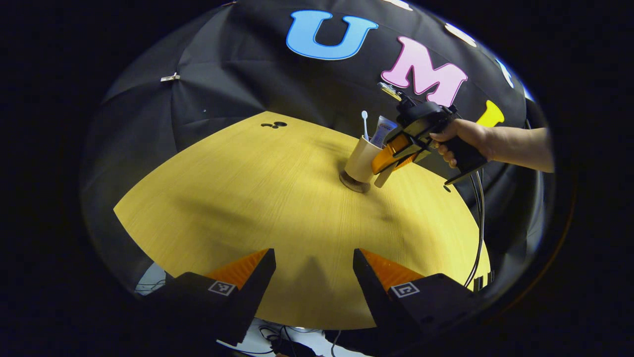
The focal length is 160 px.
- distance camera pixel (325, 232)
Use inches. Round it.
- Pixel (325, 232) sits about 10 inches away.
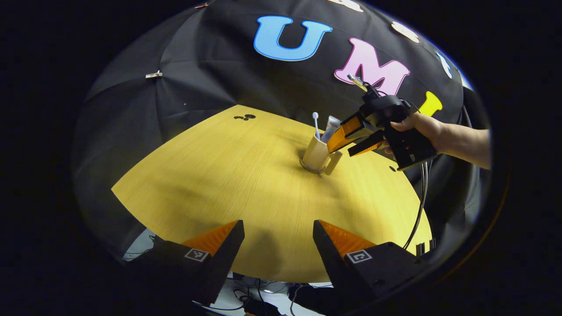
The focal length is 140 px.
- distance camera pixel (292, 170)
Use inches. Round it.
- Pixel (292, 170) sits about 16 inches away.
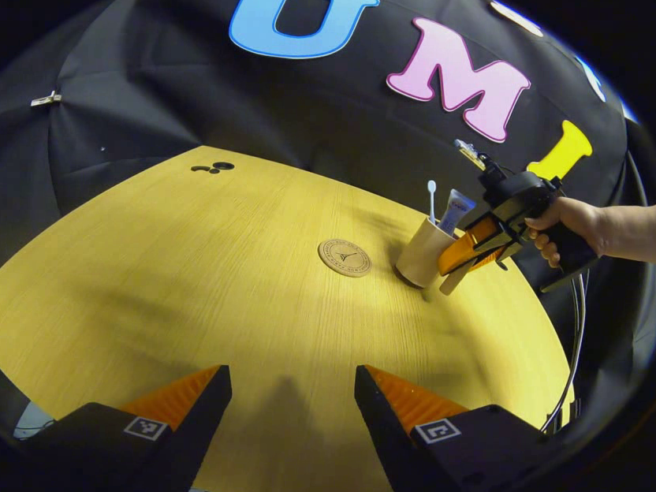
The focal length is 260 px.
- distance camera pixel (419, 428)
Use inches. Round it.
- Pixel (419, 428) sits about 3 inches away.
